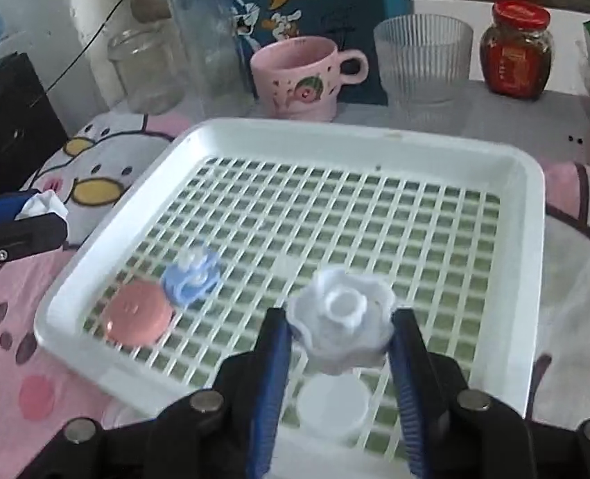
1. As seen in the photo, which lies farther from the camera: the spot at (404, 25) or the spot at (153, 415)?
the spot at (404, 25)
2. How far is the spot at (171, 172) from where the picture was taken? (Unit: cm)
around 36.1 cm
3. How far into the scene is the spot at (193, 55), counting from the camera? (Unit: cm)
around 40.3 cm
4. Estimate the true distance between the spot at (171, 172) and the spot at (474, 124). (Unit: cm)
around 28.7 cm
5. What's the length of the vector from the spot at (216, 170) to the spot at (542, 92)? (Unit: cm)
around 35.8 cm
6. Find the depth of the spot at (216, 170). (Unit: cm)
around 37.0 cm
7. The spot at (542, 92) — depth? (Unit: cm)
around 39.4 cm
